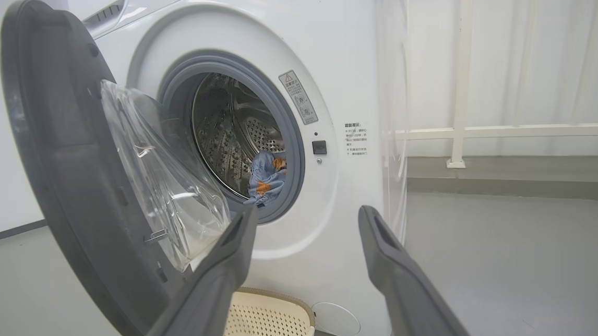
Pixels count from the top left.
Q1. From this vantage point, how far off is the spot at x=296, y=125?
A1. It's 42.3 cm away.

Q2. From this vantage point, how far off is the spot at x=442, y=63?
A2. It's 115.2 cm away.

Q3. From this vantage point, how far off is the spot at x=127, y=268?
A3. It's 19.7 cm away.

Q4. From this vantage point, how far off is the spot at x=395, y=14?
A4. It's 43.4 cm away.

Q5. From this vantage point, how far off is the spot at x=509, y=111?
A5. It's 110.4 cm away.

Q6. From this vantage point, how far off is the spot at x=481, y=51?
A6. It's 108.3 cm away.

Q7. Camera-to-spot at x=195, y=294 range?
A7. Its depth is about 6.2 cm.

